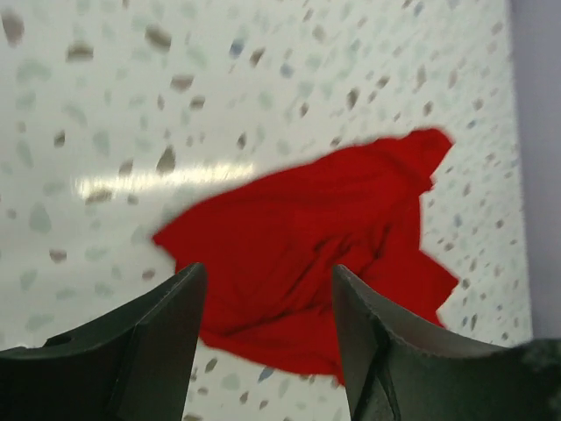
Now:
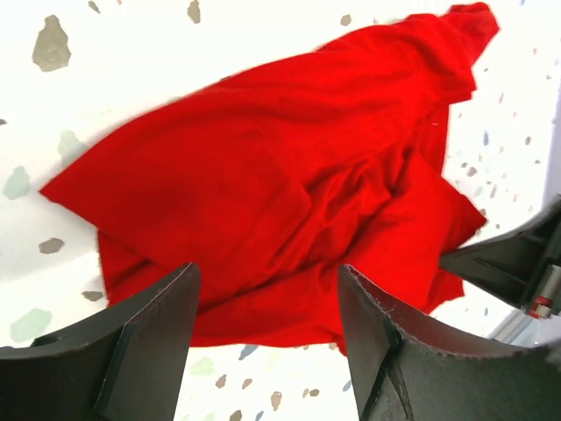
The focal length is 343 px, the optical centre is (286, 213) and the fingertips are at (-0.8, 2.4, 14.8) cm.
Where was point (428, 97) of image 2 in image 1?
[398, 190]
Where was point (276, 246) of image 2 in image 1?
[286, 287]
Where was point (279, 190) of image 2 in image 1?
[290, 249]
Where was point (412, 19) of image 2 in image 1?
[379, 142]
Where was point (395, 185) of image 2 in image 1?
[378, 251]
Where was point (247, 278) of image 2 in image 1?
[267, 310]
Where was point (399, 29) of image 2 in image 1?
[371, 147]
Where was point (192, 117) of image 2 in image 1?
[239, 200]
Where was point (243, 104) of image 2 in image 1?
[269, 193]
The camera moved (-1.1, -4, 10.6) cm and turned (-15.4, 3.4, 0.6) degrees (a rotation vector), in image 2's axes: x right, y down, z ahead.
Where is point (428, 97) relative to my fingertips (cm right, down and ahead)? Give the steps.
Same point in image 1: (398, 190)
Lens distortion: small
Without the rotation = (398, 190) rotated by (15.4, -3.4, -0.6) degrees = (381, 93)
Disparity in x = 381 − 428 = -47 px
Pixels from centre = 381 − 286 = 95 px
Depth = (focal length × move right − pixels from centre × move ahead) ÷ disparity = (343 × (-1.1) − 95 × 10.6) ÷ (-47) = (-377.3 − 1007) ÷ (-47) = -1384.3 ÷ (-47) = 29.5 cm
Right of the camera ≈ 12.4 cm
Down from the camera ≈ -10.1 cm
From the fingertips = (right, down, depth) − fingertips = (12.4, -10.1, 29.5) − (-0.8, 2.4, 14.8) = (13.2, -12.5, 14.7) cm
Would closing now pinch that exact spot? no
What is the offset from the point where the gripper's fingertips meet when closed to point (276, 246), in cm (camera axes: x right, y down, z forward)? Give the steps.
Same point in image 1: (286, 287)
Lens distortion: small
Without the rotation = (286, 287) rotated by (15.4, -3.4, -0.6) degrees = (266, 194)
Disparity in y = 194 − 246 = -52 px
Pixels from centre = 194 − 213 = -19 px
Depth = (focal length × move down − pixels from centre × move ahead) ÷ disparity = (343 × (-4) − (-19) × 10.6) ÷ (-52) = (-1372 − (-201.4)) ÷ (-52) = -1170.6 ÷ (-52) = 22.5 cm
Right of the camera = (x − centre x) × depth ÷ focal length = (276 − 286) × 22.5 ÷ 343 = -0.7 cm
Down from the camera = (y − centre y) × depth ÷ focal length = (246 − 213) × 22.5 ÷ 343 = 2.2 cm
From the fingertips = (right, down, depth) − fingertips = (-0.7, 2.2, 22.5) − (-0.8, 2.4, 14.8) = (0.1, -0.2, 7.7) cm
Would closing now pinch that exact spot? no
